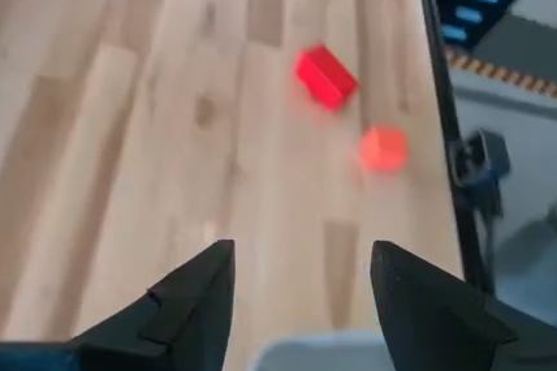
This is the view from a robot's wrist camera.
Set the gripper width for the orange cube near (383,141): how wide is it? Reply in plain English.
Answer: It's about 1.7 inches across.
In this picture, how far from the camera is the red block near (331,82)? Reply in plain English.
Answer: Maybe 16.2 inches.
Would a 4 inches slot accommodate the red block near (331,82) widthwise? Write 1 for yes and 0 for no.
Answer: 1
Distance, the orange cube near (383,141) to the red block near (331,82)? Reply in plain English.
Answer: Close to 3.0 inches.
